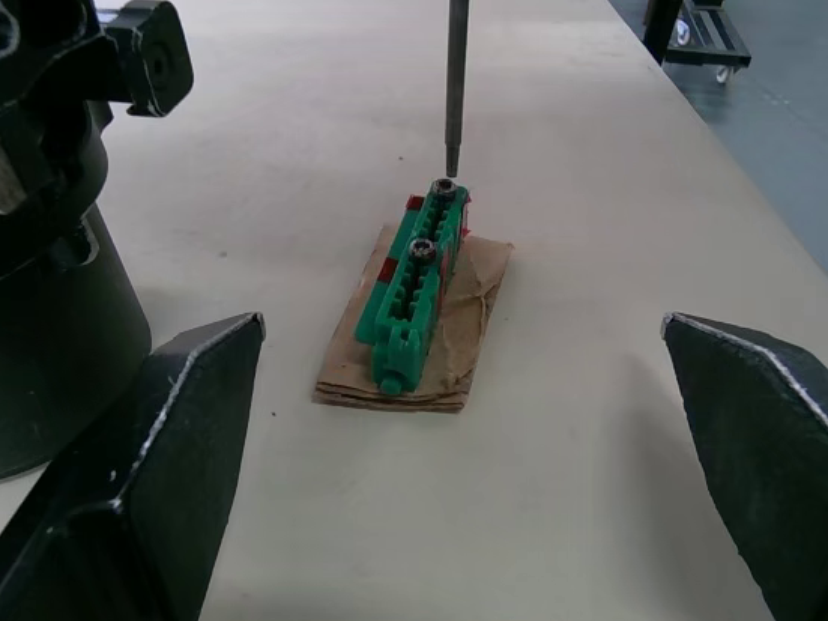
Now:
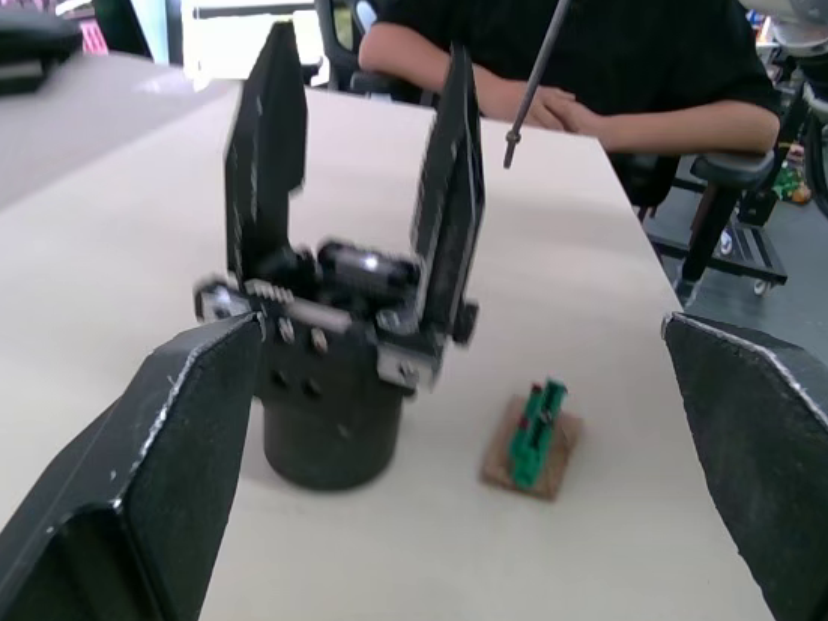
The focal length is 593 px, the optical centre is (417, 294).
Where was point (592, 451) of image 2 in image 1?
[528, 298]
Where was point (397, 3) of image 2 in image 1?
out of view
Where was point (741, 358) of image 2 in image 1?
on the gripper
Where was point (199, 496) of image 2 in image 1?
on the gripper
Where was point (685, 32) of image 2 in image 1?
out of view
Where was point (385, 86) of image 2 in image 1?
out of view
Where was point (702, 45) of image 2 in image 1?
out of view
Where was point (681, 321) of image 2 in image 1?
on the gripper
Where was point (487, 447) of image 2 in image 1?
[333, 328]
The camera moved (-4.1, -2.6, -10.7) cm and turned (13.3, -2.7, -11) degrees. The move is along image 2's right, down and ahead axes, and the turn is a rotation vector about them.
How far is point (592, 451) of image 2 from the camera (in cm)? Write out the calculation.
Same point in image 1: (528, 298)
Lens distortion: small
Without the rotation = (528, 298) rotated by (-13.3, 2.7, 11) degrees = (545, 464)
Parallax in x = 545 − 592 = -47 px
Pixels from centre = 545 − 417 = 128 px
Depth = (focal length × move right − pixels from centre × move ahead) ÷ parallax = (593 × (-4.1) − 128 × (-10.7)) ÷ (-47) = (-2431.3 − (-1369.6)) ÷ (-47) = -1061.7 ÷ (-47) = 22.6 cm
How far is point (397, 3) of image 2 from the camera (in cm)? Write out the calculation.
Same point in image 1: out of view, so can't triangulate
Depth ≈ 95.1 cm
